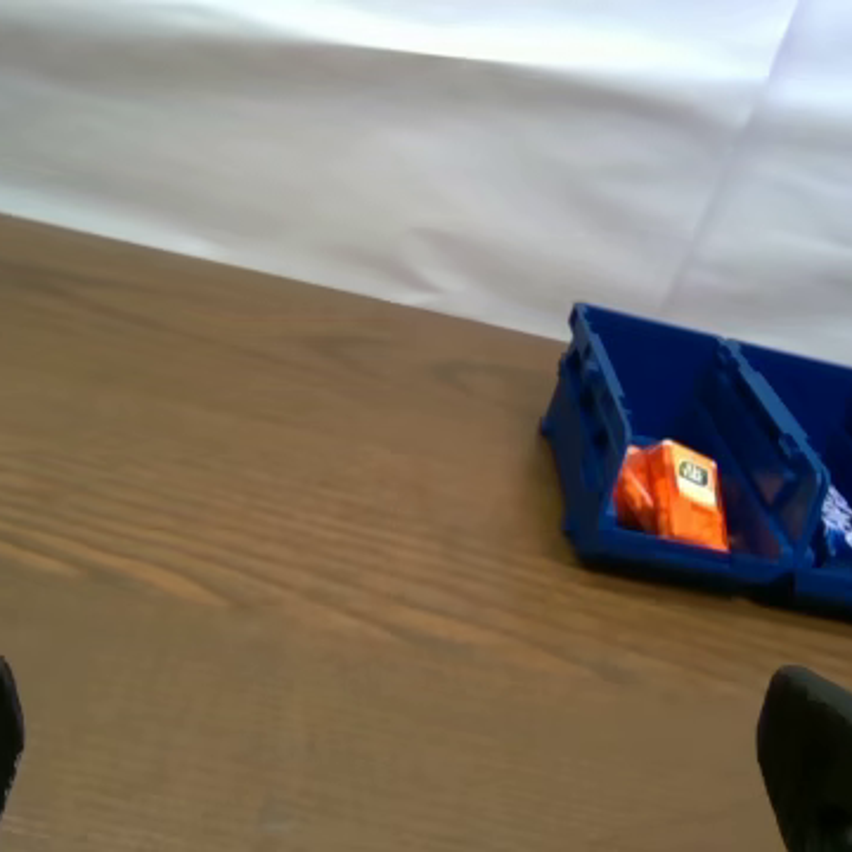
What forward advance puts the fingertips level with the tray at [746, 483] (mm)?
288mm
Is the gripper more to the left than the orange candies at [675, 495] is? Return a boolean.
true
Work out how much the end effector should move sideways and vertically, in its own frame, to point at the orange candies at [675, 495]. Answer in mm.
right 134mm and down 127mm
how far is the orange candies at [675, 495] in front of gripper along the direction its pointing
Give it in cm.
26.6cm
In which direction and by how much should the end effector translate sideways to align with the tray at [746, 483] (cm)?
right 17.7cm
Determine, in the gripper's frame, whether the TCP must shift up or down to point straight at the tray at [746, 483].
down
